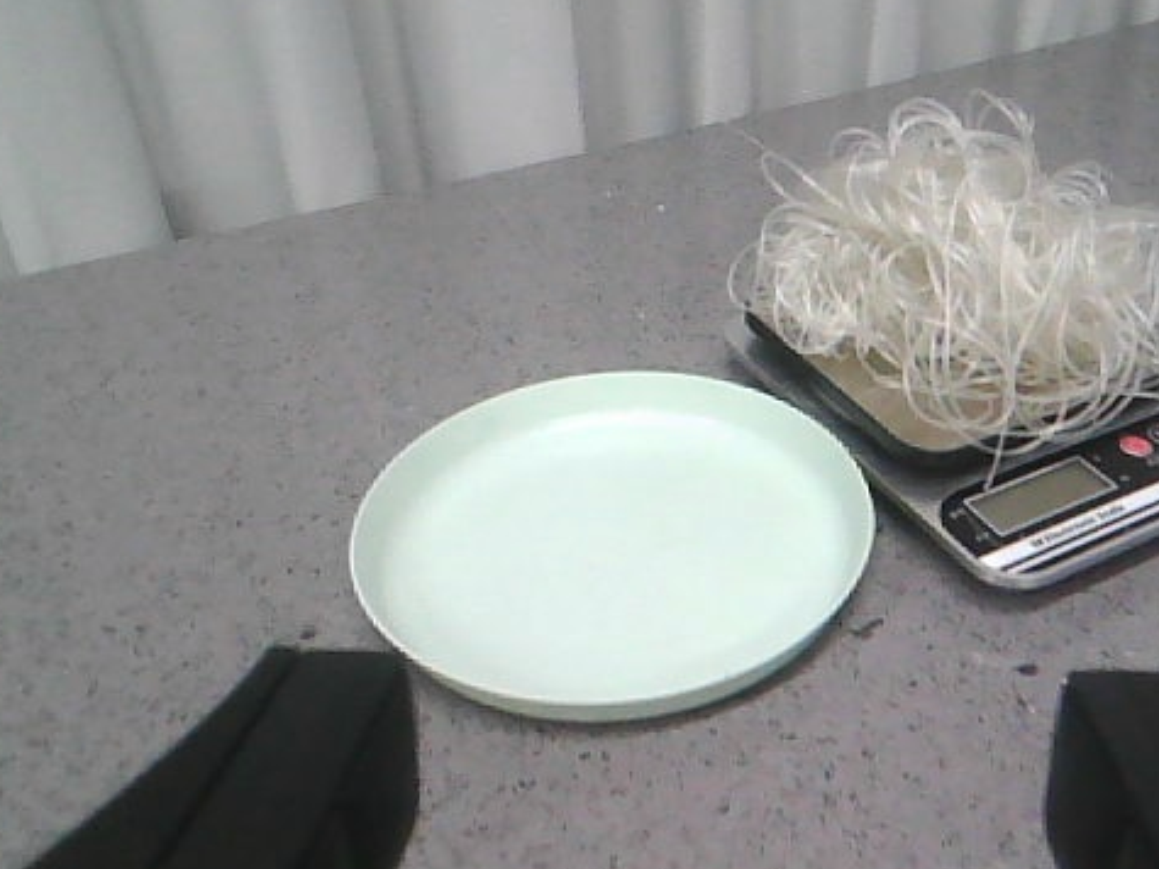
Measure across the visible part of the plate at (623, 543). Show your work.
True size ≈ 18.0 cm
Edge pixels: (354, 579), (872, 514)
Size in pixels = √((872 - 354)² + (579 - 514)²) = 522 px
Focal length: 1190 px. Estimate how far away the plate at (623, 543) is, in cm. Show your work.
Distance from the camera = focal length × true size / size in pixels = 1190 × 18.0 / 522 = 41.0 cm
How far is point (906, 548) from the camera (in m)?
0.44
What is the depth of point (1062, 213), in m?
0.45
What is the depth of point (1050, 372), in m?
0.46
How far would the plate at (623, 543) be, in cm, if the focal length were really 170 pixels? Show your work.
Distance from the camera = focal length × true size / size in pixels = 170 × 18.0 / 522 = 5.9 cm
